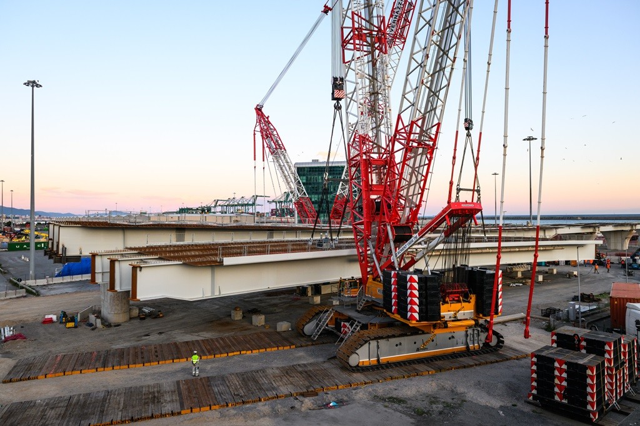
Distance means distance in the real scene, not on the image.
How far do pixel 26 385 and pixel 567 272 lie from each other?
60223 millimetres

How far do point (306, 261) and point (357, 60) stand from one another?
19.8 meters

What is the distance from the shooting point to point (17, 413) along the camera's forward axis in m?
14.8

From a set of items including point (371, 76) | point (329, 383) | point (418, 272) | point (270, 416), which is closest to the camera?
point (270, 416)

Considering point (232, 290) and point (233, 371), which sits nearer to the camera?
point (233, 371)

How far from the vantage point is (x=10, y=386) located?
56.7 ft

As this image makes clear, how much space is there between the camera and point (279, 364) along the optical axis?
20.2 metres

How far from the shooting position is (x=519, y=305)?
35.6m

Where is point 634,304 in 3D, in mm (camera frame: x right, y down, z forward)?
(17904, 5209, 23094)

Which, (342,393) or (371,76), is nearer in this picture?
(342,393)

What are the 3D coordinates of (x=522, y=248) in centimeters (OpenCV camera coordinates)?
(2062, 360, 4141)

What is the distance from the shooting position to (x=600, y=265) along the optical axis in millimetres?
62156

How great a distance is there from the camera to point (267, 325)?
90.1ft

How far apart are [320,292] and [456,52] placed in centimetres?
2488

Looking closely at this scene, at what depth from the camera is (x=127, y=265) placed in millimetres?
22625

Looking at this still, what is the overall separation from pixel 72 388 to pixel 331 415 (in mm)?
11104

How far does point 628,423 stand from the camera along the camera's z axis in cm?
1436

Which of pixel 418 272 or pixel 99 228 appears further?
pixel 99 228

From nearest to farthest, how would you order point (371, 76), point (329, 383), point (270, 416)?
point (270, 416) < point (329, 383) < point (371, 76)

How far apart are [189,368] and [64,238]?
18195mm

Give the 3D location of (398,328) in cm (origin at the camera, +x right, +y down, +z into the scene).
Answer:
(405, 596, 2098)

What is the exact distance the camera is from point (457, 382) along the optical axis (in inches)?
720

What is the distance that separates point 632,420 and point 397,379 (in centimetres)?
864
